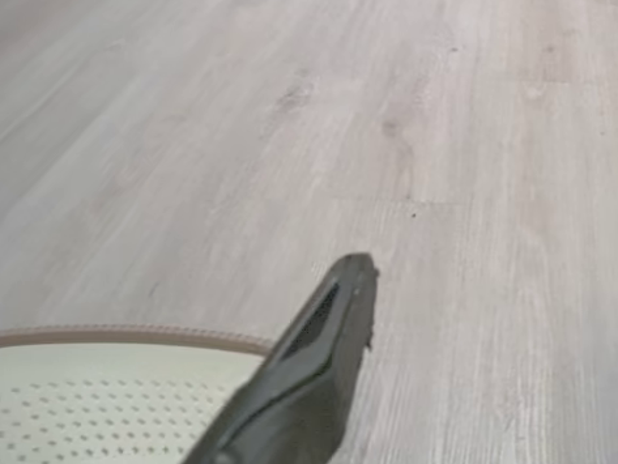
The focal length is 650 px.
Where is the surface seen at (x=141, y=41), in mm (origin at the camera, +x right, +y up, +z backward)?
(-281, 332, -1219)

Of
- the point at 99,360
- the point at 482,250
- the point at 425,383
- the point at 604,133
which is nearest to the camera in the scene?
the point at 99,360

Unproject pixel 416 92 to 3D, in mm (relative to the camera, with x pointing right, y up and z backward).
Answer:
(160, 214, -992)

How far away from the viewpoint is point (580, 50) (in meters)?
1.029

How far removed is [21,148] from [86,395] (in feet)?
1.829

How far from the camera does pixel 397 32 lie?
1146 mm

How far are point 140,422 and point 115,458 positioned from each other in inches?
1.82

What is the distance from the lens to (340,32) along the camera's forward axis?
116.8 centimetres

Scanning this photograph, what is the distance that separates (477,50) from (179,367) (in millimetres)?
770

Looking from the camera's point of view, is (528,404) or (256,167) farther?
(256,167)

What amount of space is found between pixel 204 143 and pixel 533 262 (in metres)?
0.494

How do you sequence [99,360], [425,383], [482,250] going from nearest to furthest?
1. [99,360]
2. [425,383]
3. [482,250]

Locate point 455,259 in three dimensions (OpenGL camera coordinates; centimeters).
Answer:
(16.2, -3.3, -73.1)

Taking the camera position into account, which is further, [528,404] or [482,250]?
[482,250]

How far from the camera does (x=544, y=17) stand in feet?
3.691

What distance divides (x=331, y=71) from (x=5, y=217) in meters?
0.481

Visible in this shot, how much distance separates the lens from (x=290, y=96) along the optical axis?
1.030 m

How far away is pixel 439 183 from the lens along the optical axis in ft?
2.717

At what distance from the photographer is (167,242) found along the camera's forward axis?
83.1 centimetres

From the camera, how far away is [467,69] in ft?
3.352

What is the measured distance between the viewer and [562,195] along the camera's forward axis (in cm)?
77.4

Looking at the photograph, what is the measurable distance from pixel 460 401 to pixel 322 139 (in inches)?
17.84

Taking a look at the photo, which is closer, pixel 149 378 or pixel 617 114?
pixel 149 378
